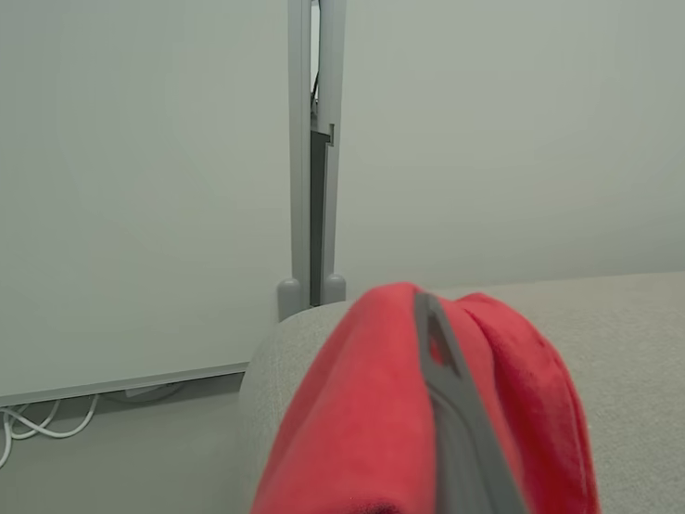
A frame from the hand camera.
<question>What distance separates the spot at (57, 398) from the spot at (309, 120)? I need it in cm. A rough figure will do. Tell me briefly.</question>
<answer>The spot at (309, 120) lies at a distance from the spot at (57, 398) of about 61 cm.</answer>
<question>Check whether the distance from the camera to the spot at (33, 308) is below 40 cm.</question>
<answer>nope</answer>
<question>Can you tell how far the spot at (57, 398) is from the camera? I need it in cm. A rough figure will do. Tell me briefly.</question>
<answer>Looking through the camera, the spot at (57, 398) is about 79 cm away.</answer>
